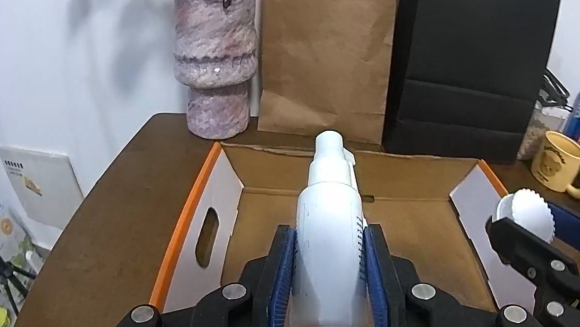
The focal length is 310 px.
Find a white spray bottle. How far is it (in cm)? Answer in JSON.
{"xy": [328, 288], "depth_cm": 9.7}
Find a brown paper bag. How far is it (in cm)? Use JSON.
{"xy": [325, 26], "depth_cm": 42.8}
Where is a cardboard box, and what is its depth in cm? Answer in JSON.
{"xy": [414, 198], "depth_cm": 38.9}
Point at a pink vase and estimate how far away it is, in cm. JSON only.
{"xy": [214, 19], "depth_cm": 35.5}
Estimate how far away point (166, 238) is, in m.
0.292
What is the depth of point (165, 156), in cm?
41.5
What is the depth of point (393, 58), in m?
0.457
